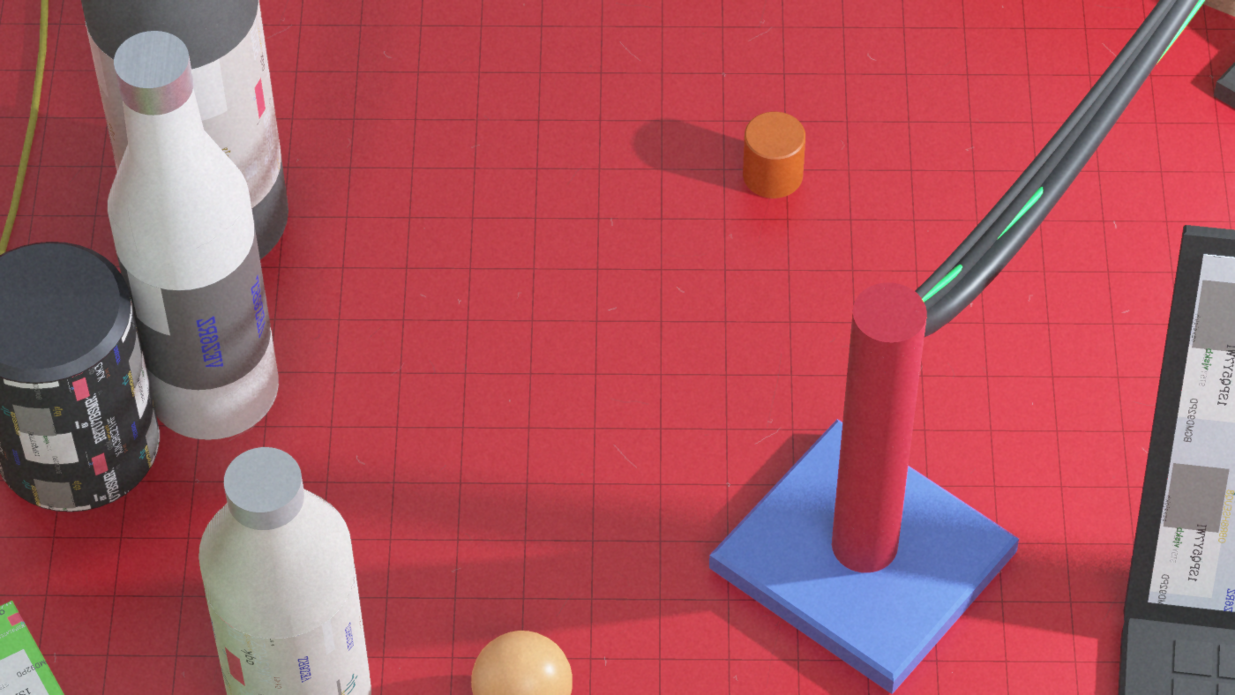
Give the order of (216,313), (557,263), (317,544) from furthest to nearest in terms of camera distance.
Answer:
(557,263) > (216,313) > (317,544)

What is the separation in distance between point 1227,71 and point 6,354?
60.7 cm

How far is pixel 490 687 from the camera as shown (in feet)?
4.475

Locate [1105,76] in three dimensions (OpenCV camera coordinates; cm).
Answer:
(20.1, -11.2, 134.4)

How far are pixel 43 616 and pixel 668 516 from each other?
278mm

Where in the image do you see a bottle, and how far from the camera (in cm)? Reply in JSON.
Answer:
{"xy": [282, 585], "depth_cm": 128.0}

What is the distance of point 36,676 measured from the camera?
52.73 inches

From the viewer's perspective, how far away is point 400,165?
1569 millimetres

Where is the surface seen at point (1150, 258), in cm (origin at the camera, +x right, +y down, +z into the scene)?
(25.1, -4.2, 153.4)

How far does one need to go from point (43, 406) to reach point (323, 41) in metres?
0.306

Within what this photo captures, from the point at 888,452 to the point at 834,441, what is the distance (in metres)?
0.118

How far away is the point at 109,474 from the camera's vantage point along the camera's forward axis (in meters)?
1.438

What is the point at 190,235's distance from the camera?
4.463 feet

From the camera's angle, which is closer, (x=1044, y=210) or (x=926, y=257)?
(x=1044, y=210)

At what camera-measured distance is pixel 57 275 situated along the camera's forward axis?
1.395 m

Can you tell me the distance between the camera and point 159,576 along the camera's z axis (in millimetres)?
1437

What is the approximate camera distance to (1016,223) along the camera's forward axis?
53.22 inches

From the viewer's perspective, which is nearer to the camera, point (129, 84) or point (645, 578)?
point (129, 84)
